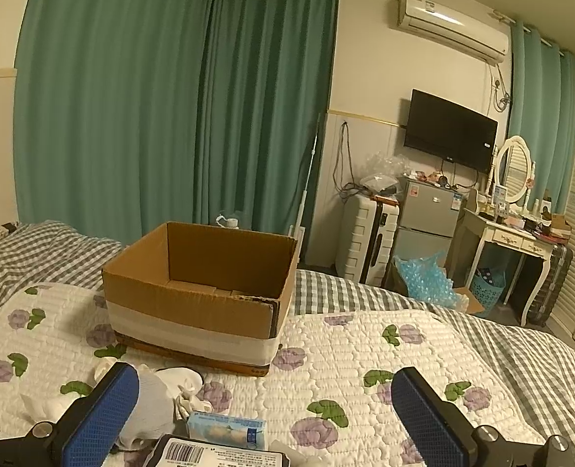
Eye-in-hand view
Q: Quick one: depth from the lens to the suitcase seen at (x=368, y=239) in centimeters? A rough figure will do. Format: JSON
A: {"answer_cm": 178}
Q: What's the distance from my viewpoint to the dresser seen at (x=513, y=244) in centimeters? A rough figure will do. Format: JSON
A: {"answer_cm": 164}
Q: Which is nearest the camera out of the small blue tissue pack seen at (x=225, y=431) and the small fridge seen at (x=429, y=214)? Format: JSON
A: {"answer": "small blue tissue pack"}
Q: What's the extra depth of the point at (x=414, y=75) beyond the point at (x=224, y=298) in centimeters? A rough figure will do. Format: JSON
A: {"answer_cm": 153}
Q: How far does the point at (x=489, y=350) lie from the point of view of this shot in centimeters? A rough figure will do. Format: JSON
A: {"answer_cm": 40}
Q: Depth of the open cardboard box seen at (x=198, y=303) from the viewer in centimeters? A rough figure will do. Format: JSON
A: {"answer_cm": 29}
